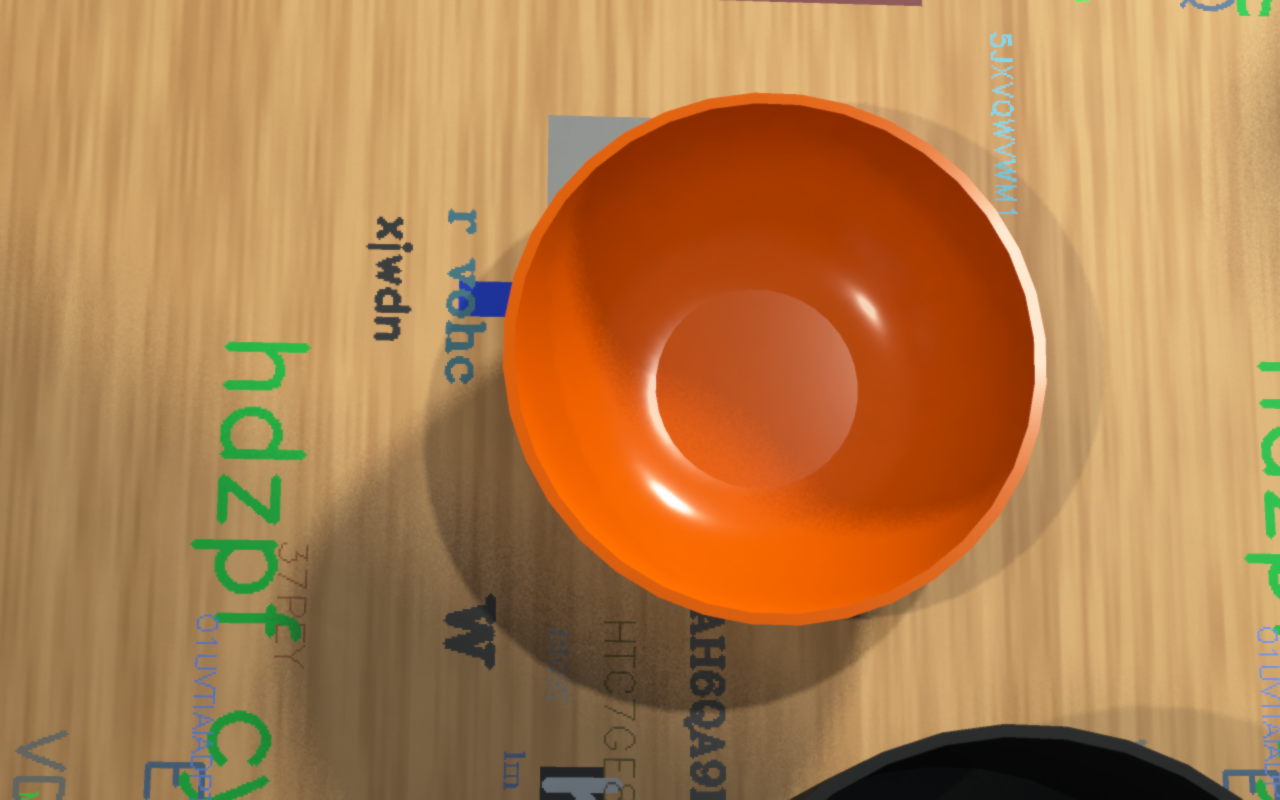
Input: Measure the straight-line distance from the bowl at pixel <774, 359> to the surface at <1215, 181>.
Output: 5.6 in.
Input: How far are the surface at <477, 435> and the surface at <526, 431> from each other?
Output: 2.0 in.
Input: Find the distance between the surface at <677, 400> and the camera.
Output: 24.5 in.
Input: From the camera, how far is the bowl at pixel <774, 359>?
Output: 24.7 in.
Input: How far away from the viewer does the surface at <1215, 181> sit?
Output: 25.6 in.
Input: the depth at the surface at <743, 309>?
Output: 24.8 in.
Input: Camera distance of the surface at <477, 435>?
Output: 24.4 in.
